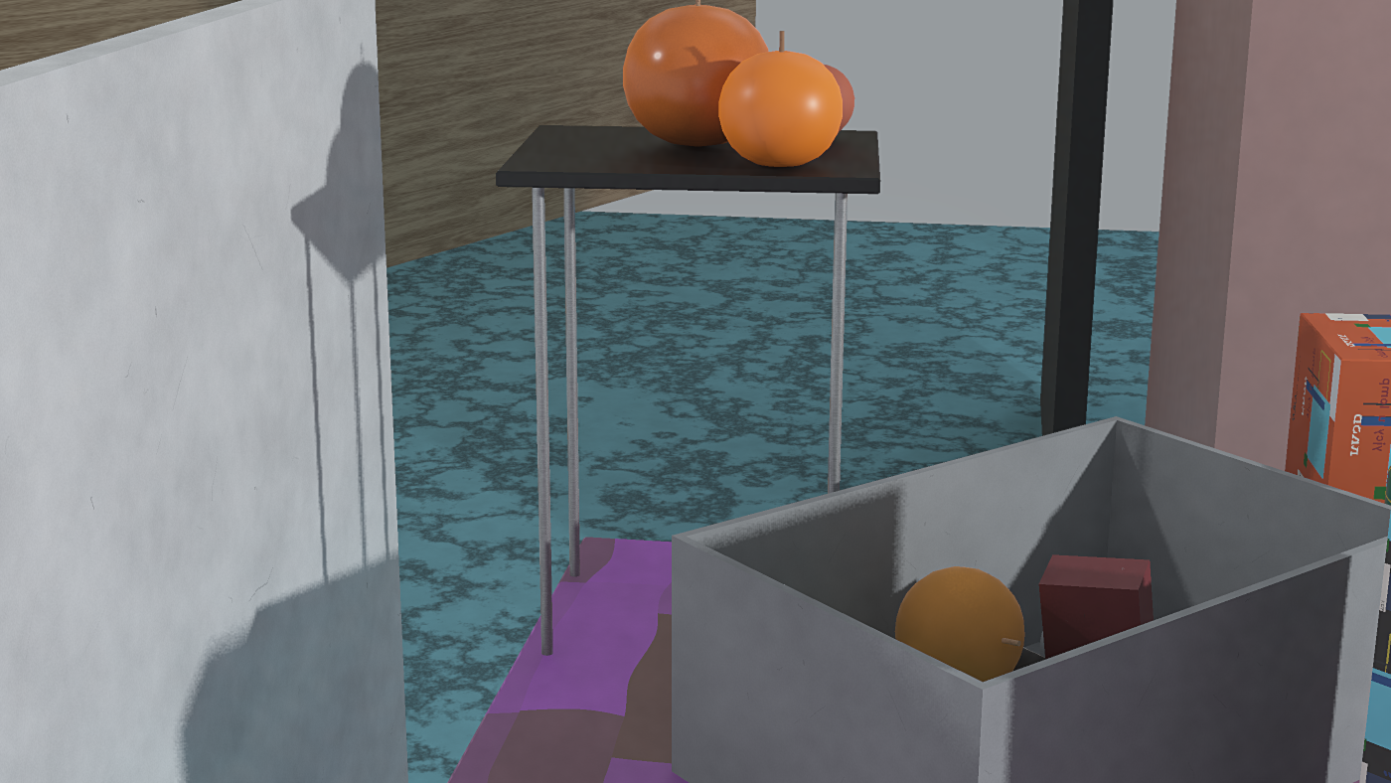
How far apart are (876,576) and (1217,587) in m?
0.189

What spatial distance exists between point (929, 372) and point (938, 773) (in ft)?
10.995

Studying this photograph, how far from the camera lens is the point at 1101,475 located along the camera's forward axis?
3.541 ft

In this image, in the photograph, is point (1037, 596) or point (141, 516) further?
point (1037, 596)

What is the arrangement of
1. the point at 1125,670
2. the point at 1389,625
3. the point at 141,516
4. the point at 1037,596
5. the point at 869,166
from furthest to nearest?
1. the point at 1037,596
2. the point at 869,166
3. the point at 141,516
4. the point at 1125,670
5. the point at 1389,625

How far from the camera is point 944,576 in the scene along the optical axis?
0.933 metres

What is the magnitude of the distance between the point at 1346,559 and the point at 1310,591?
0.027m

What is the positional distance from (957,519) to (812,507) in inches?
4.00

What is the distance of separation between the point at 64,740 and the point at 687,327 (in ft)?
11.959

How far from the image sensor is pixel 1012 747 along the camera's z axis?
77.7 centimetres

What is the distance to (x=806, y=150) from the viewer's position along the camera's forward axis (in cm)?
97.4

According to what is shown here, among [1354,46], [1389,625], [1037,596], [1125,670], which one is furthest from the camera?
[1354,46]

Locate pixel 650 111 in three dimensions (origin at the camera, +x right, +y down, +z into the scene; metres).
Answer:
(-0.023, -0.144, 1.023)

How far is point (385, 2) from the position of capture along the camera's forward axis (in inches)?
188.82

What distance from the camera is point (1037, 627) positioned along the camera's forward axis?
3.535ft

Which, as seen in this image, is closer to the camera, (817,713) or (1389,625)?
(1389,625)

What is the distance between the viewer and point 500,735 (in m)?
0.979

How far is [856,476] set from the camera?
11.465ft

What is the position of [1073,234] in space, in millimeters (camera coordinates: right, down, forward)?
(587, -243, 3089)

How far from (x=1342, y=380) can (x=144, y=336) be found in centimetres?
60.0

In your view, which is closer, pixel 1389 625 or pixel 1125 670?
pixel 1389 625

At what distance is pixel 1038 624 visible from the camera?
1.077m

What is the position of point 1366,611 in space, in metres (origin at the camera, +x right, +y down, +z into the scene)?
(0.307, 0.101, 0.908)
